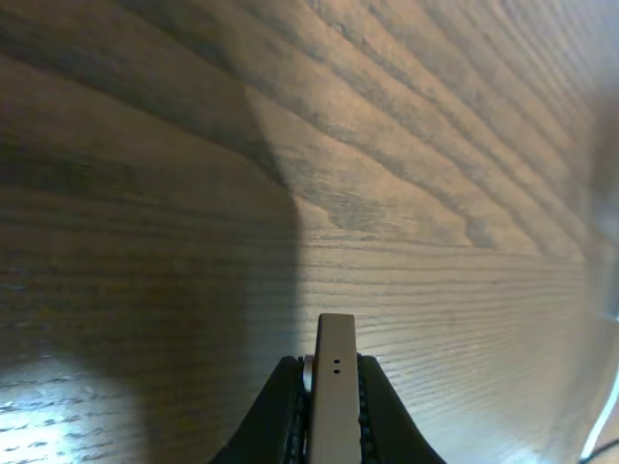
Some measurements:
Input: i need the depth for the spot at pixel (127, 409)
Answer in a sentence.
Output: The spot at pixel (127, 409) lies at roughly 97 millimetres from the camera.
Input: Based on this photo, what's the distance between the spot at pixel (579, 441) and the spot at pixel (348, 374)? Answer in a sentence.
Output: The spot at pixel (348, 374) lies at a distance from the spot at pixel (579, 441) of about 611 millimetres.
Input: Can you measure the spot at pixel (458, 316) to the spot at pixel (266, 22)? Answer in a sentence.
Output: The segment joining the spot at pixel (458, 316) and the spot at pixel (266, 22) has a length of 156 millimetres.
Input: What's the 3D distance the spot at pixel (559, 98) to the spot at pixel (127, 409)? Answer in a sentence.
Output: The segment joining the spot at pixel (559, 98) and the spot at pixel (127, 409) has a length of 229 millimetres.
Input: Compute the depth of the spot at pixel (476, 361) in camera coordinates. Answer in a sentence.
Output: The range from the camera to the spot at pixel (476, 361) is 224 millimetres.
